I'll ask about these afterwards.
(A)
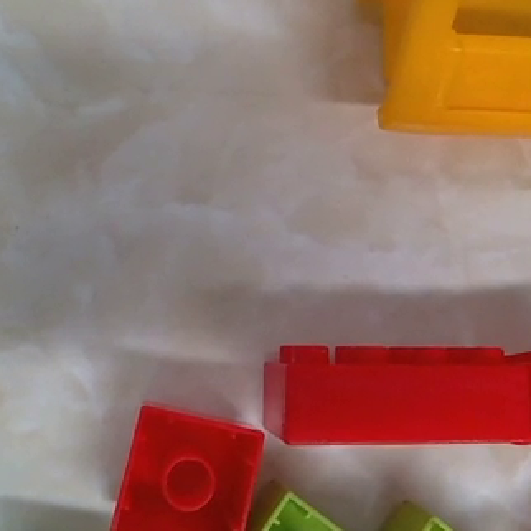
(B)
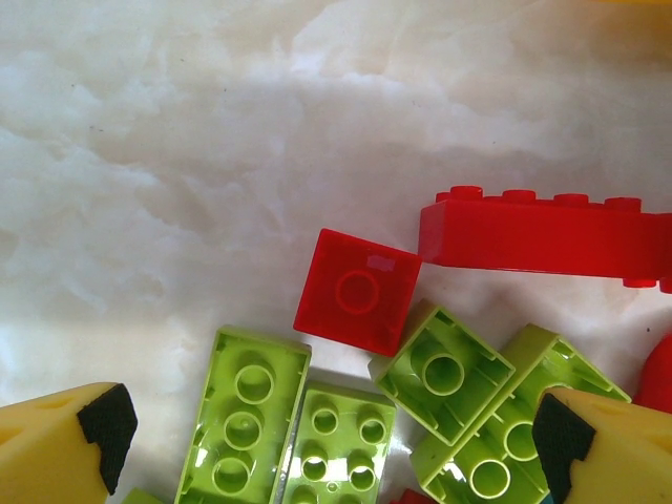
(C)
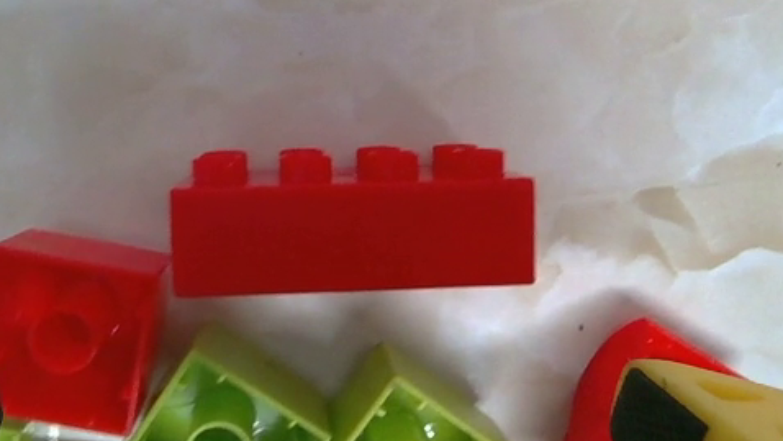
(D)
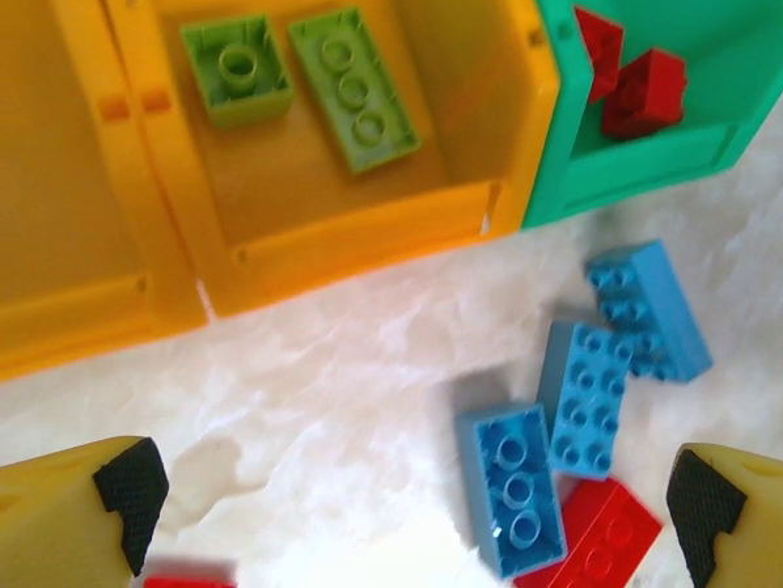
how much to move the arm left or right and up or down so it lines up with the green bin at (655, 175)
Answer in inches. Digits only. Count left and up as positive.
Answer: (-4.2, +0.5)
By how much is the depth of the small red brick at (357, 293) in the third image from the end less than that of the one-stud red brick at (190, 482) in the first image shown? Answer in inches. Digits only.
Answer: 1.3
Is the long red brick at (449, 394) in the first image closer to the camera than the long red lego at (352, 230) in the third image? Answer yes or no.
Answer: no
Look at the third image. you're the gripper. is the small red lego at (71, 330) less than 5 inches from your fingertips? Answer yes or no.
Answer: yes
